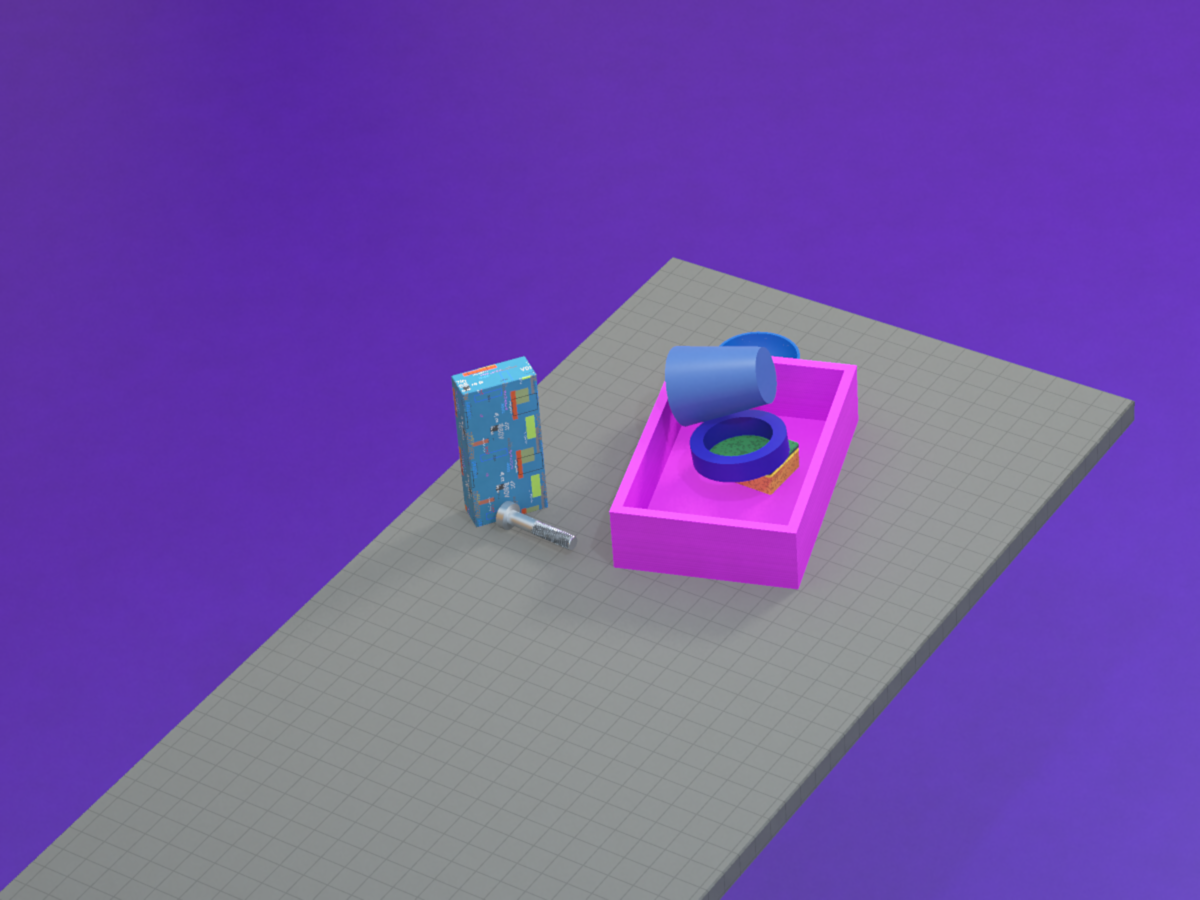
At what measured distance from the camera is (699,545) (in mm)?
4177

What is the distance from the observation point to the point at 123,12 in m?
6.450

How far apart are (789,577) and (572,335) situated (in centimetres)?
153.0

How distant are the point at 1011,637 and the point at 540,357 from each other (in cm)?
89.7

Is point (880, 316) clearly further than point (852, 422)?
Yes

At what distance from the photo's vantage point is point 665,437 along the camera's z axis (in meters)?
4.344

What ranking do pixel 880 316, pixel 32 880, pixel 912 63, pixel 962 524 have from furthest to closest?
pixel 912 63, pixel 880 316, pixel 962 524, pixel 32 880

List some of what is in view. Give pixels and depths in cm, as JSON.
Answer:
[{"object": "cup", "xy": [717, 381], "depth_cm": 426.4}, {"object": "bolt", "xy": [531, 525], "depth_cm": 425.9}]

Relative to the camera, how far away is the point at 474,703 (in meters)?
4.064

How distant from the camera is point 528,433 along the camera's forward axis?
424.9 centimetres

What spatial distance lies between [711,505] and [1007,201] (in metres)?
1.685

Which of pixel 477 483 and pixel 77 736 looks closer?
pixel 477 483

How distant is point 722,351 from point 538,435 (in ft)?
0.714

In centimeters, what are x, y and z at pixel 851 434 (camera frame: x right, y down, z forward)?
(27.5, -1.7, 437.5)

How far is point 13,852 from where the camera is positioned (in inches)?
191.34

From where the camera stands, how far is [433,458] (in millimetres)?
5443

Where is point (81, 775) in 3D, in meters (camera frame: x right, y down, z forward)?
(-0.644, 0.404, 4.966)

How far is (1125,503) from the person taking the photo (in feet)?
17.289
